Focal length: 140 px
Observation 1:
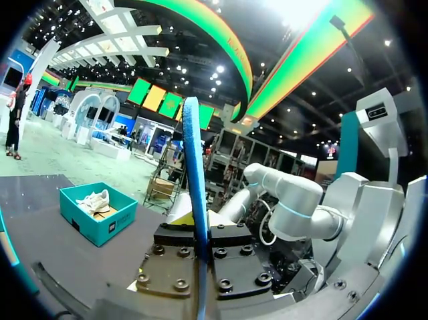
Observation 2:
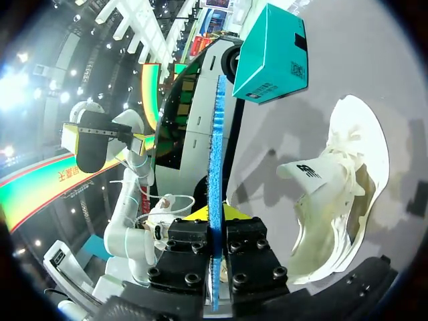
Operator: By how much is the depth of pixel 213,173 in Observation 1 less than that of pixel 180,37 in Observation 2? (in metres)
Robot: 2.32 m
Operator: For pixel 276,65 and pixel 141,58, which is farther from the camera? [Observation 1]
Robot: pixel 141,58
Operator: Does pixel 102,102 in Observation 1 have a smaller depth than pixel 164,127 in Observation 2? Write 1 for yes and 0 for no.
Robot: 0
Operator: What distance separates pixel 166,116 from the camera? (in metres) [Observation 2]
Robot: about 2.50 m
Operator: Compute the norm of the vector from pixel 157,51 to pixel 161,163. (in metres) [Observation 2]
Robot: about 5.45 m
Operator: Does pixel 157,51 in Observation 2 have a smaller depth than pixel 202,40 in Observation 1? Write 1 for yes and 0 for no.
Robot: 0
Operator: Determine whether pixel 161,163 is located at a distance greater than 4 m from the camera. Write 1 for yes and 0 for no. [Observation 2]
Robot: 0
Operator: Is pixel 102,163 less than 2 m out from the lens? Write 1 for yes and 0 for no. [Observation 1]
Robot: 0
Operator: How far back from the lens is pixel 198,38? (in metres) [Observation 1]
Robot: about 3.49 m
